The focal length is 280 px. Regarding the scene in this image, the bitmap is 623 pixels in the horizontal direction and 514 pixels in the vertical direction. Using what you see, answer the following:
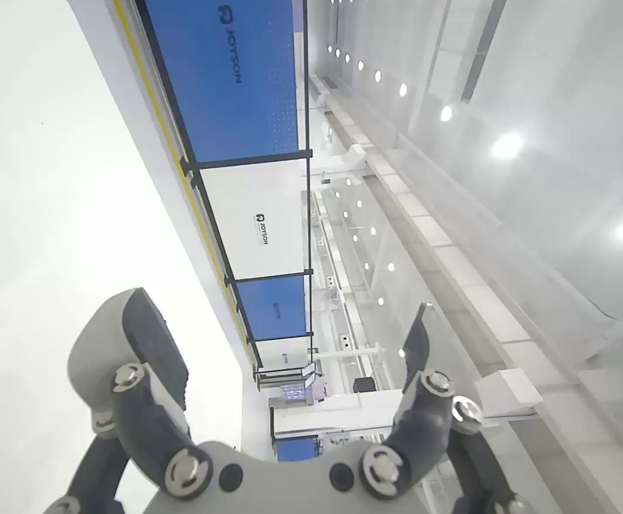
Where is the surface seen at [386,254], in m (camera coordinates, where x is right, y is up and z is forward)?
(1.362, 0.029, 5.031)

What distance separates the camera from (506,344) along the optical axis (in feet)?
9.51

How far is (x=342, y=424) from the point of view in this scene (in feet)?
11.72

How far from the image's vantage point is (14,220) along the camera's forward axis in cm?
19.0

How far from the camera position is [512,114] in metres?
2.93

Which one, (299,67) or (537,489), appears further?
(537,489)

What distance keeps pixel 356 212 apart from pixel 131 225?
5.82m

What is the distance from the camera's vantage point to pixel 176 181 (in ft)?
6.74

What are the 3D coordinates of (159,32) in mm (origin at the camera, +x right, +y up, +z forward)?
(-955, 1399, 1717)

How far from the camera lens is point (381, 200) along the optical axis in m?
5.31

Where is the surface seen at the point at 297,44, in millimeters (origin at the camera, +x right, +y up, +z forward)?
(-101, 1394, 1917)

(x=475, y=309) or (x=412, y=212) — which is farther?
(x=412, y=212)

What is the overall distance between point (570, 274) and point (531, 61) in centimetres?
193.4

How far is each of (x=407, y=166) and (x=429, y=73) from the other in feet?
4.02

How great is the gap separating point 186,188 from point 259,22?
4.034 feet

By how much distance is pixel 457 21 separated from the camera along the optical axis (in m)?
3.44

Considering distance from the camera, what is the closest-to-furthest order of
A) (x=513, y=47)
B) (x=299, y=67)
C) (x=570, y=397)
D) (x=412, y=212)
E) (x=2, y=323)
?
(x=2, y=323)
(x=299, y=67)
(x=570, y=397)
(x=513, y=47)
(x=412, y=212)

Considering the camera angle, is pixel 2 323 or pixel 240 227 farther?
pixel 240 227

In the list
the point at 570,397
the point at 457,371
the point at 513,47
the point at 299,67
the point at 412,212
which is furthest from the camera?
the point at 412,212

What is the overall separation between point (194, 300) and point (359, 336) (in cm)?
502.6

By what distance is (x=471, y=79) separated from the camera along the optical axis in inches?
131.93

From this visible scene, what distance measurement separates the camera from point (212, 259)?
275.9 centimetres

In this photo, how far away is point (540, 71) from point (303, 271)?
2777 millimetres
